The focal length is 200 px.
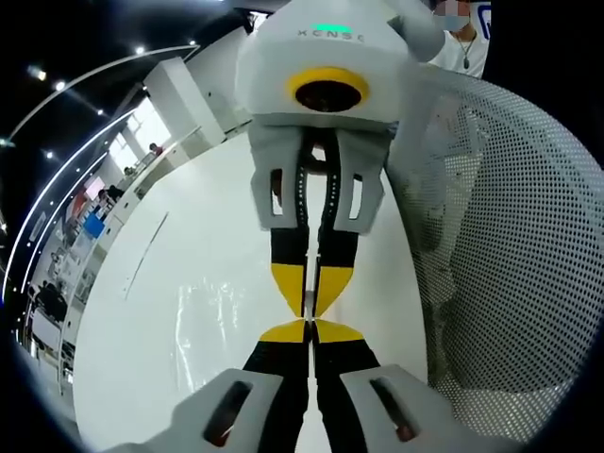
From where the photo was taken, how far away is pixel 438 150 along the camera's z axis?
0.17 meters

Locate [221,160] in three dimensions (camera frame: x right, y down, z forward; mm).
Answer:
(-294, -227, 618)

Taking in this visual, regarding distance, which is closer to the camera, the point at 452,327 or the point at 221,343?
the point at 452,327

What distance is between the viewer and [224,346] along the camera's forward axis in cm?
18.6

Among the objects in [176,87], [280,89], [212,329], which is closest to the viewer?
[280,89]

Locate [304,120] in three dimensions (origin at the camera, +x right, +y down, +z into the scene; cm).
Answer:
(-0.1, -5.9, 9.9)

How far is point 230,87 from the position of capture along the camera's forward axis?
340.8 centimetres

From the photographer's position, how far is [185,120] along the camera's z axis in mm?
3076

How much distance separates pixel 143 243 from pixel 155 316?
1.095 ft

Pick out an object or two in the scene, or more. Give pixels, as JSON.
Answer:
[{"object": "white table", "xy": [141, 377]}]

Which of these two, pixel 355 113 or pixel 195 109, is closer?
pixel 355 113

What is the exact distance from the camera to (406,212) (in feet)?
0.78

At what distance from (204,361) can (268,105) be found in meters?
0.26

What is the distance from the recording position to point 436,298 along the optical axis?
158 millimetres

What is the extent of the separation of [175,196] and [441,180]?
2.428 ft

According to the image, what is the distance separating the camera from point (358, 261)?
0.681 feet

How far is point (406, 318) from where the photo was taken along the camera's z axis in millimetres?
150

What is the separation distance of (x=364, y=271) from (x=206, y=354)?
0.21m
